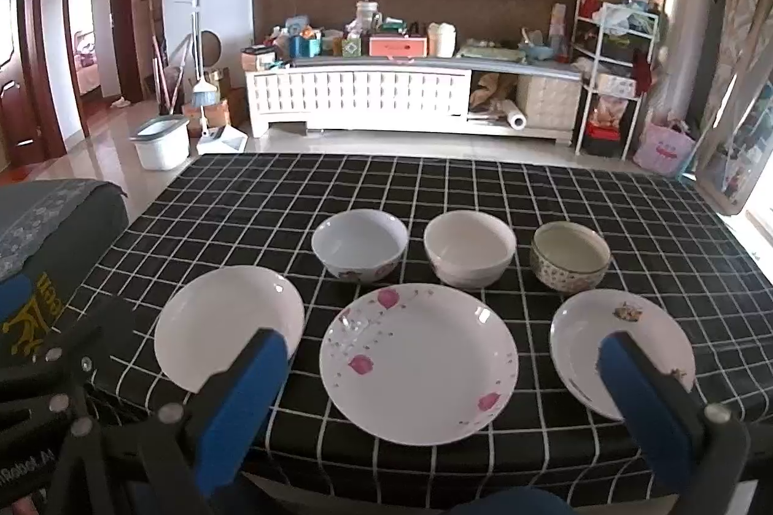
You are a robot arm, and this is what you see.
Q: In the wrist camera image, which vertical direction is the rose-print plate at pixel (x=419, y=364) from the floral bowl at pixel (x=359, y=245)? Reply with down or up.
A: down
Q: Reply with right or left: which side of the rose-print plate at pixel (x=419, y=364) is the speckled bowl at pixel (x=571, y=256) on in the image?
A: right
Q: Holding the camera still, in which sideways direction must the smaller patterned plate at pixel (x=590, y=329) be moved to be centred in the image?
A: left
Q: In the picture, would the floral bowl at pixel (x=359, y=245) be moved right or left to get to the smaller patterned plate at pixel (x=590, y=329)?
A: right
